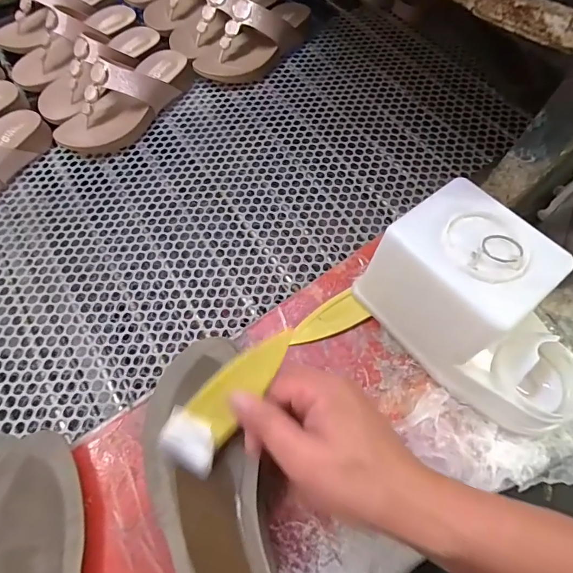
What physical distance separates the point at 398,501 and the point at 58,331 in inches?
15.54

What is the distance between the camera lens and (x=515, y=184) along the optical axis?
1.061 feet

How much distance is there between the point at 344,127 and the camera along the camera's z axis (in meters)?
0.57

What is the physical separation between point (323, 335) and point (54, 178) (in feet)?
1.46

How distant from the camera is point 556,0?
8.72 inches

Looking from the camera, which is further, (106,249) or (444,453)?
(106,249)

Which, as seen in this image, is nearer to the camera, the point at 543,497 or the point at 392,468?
the point at 392,468

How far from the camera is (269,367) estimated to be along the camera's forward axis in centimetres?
28.1

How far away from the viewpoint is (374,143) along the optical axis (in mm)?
556

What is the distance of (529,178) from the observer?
0.31 meters

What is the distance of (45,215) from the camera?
0.50 metres

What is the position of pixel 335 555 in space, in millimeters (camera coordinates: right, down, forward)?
(37, 210, 332)

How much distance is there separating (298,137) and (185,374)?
1.280ft

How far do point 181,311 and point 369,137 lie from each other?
0.37 meters

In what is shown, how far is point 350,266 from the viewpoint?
43.2 centimetres

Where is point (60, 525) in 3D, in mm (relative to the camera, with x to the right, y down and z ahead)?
(-178, 185, 315)

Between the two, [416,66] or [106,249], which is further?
[416,66]

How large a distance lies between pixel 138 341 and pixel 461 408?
0.34m

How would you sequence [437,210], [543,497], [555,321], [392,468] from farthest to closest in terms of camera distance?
[543,497] > [555,321] > [437,210] > [392,468]

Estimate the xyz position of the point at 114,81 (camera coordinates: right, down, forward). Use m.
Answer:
(-0.243, -0.290, 0.504)

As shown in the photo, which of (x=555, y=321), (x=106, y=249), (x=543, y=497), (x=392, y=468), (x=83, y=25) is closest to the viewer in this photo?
(x=392, y=468)

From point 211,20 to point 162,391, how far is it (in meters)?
0.59

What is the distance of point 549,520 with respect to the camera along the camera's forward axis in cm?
26.0
